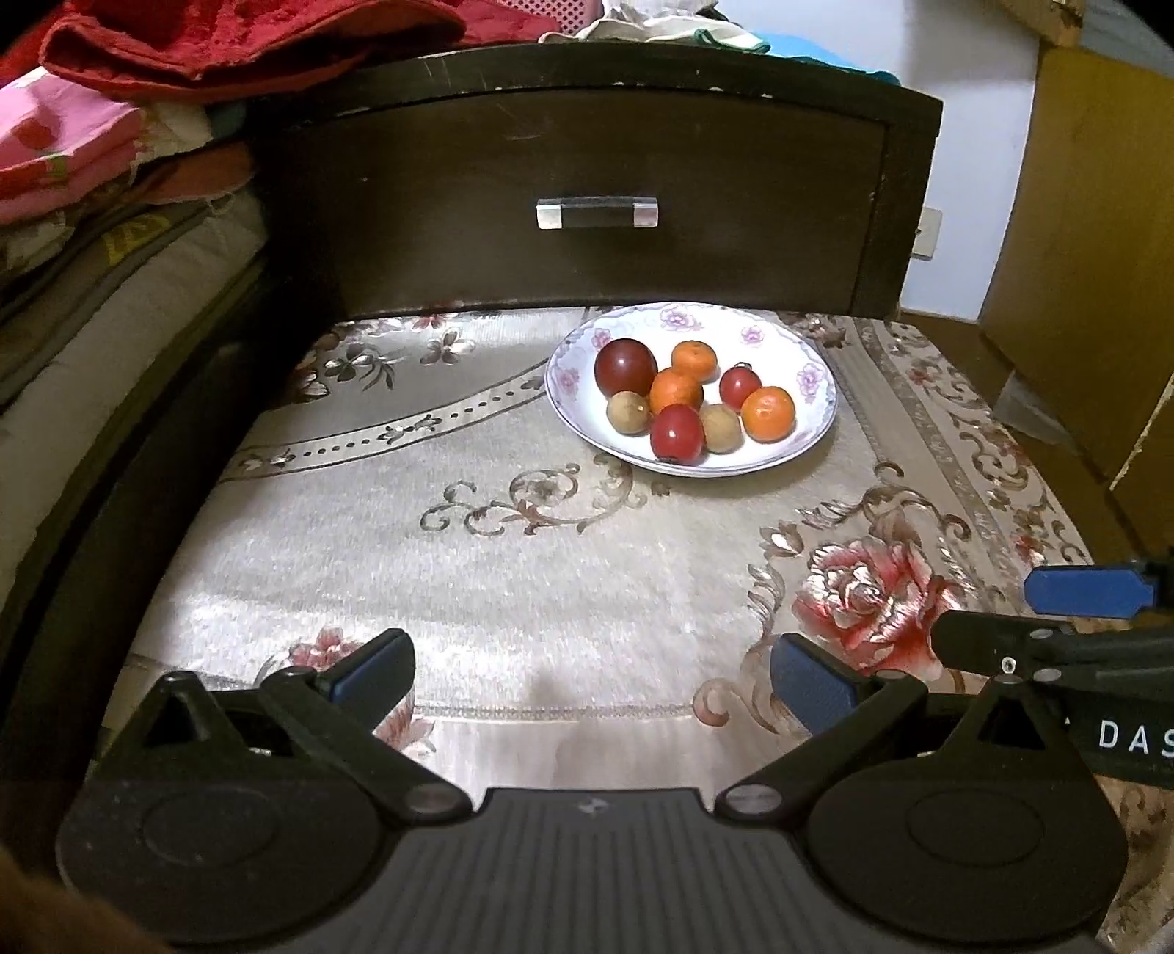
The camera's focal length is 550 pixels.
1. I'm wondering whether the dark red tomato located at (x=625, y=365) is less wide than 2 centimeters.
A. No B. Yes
A.
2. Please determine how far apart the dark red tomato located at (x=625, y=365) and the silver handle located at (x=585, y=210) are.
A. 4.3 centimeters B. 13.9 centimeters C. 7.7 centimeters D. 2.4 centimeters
B.
